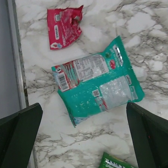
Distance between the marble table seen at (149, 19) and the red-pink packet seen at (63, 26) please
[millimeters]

About 180 millimeters.

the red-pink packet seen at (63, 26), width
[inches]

About 2.7 inches.

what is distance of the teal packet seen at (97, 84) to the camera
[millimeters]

About 278 millimeters.

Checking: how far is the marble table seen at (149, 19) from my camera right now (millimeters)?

About 304 millimeters.

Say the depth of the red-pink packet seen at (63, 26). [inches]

About 11.7 inches.

